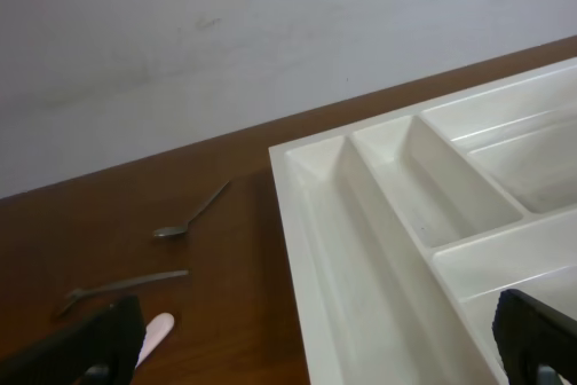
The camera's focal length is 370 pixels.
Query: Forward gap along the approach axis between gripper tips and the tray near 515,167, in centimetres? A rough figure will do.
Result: 27 cm.
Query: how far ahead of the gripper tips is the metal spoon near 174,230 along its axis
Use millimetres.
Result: 281 mm or so.
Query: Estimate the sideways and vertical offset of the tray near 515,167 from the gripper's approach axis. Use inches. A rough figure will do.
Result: In the gripper's own frame, pointing the fingers straight at the tray near 515,167 calls for a shift of 8 in to the right and 3 in down.
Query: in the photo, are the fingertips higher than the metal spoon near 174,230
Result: No.
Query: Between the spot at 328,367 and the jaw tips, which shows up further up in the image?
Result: In the image, the jaw tips appear further up.
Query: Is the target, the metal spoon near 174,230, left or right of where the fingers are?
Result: Looks like left.
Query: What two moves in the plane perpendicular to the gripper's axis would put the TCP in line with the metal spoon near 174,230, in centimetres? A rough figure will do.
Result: You'd move 17 cm to the left and 16 cm down.
